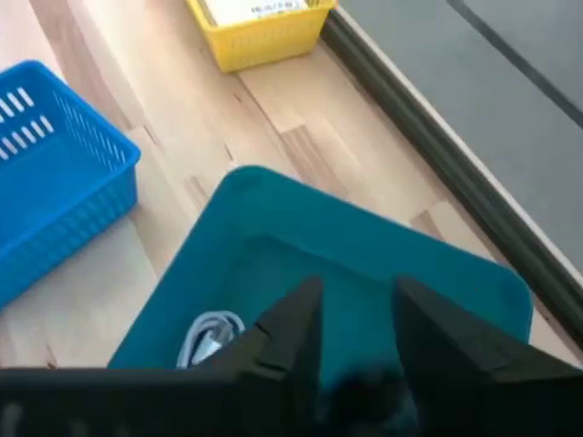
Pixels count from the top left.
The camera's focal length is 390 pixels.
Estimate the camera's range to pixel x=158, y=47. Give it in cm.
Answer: about 36.6 cm
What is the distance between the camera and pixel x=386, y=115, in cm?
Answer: about 34.7 cm
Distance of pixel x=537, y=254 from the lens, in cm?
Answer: about 27.7 cm
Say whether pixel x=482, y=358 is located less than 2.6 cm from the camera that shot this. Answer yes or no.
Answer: no
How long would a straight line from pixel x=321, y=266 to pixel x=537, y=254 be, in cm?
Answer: about 16.0 cm
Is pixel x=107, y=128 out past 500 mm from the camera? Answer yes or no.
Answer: no
